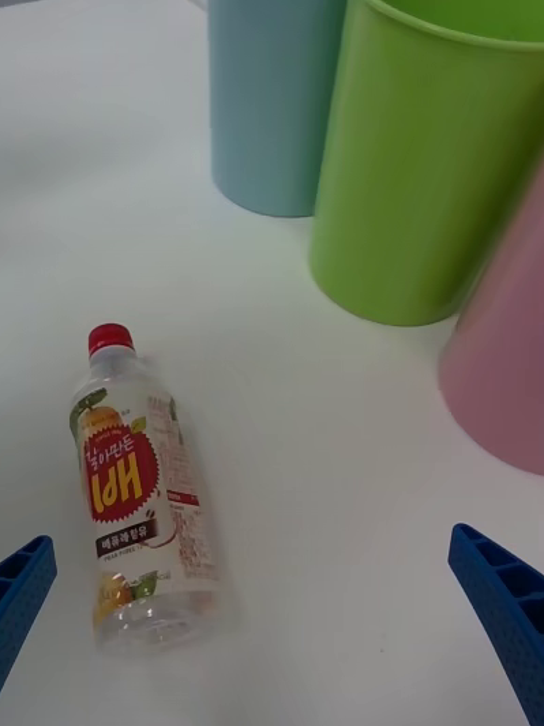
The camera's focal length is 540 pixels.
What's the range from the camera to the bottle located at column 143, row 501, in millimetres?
About 278mm from the camera.
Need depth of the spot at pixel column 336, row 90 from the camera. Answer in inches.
About 14.9in from the camera.
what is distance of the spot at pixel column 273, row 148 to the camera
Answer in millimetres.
I'd say 480mm.
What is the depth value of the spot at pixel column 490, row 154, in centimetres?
Around 33.6cm.
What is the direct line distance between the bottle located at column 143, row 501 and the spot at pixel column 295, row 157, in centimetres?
They're about 34.0cm apart.
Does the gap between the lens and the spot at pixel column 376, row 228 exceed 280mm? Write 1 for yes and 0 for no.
1
